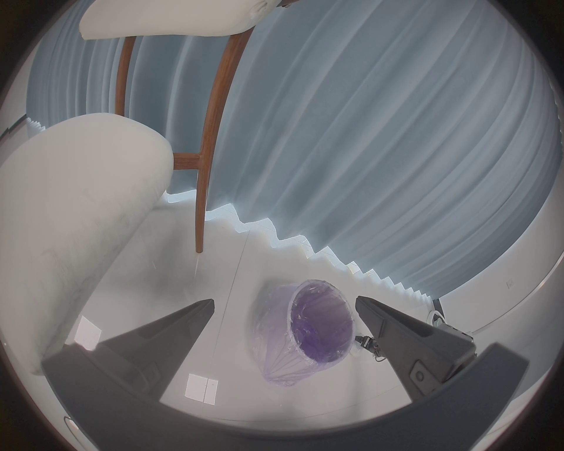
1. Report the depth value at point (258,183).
53.9 centimeters
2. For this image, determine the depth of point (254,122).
44.4 centimeters
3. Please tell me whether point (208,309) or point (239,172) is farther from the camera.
Point (239,172)
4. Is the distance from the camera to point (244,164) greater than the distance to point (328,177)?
Yep
